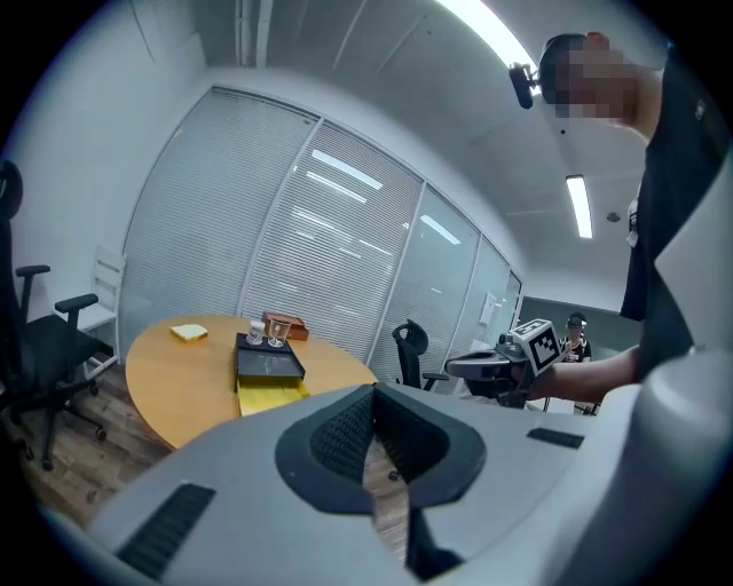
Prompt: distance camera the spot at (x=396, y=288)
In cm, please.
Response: I'd say 155.5 cm.

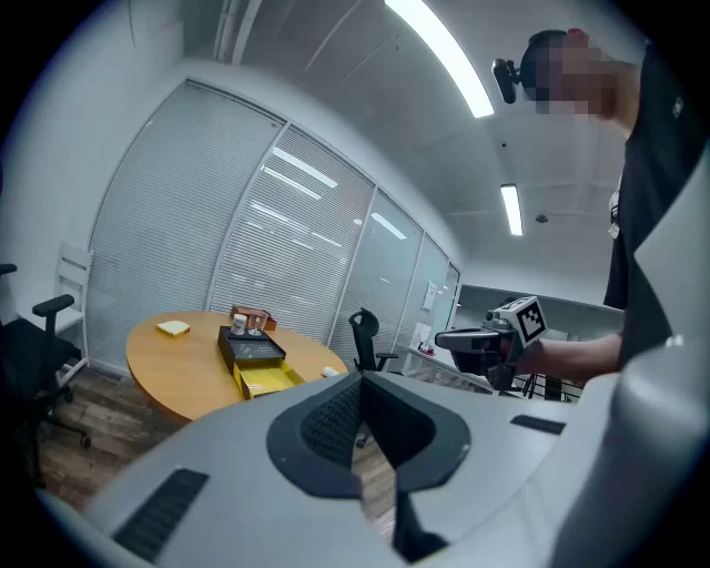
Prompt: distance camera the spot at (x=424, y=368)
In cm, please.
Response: I'd say 316.8 cm.

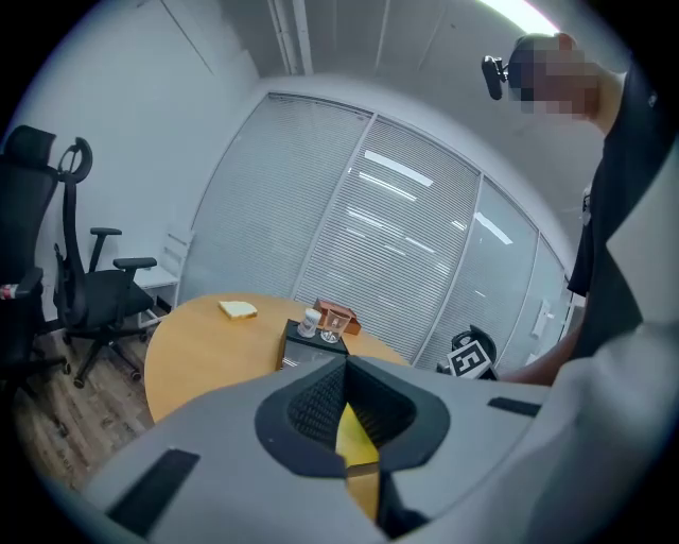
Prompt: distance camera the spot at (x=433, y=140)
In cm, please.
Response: I'd say 104.4 cm.

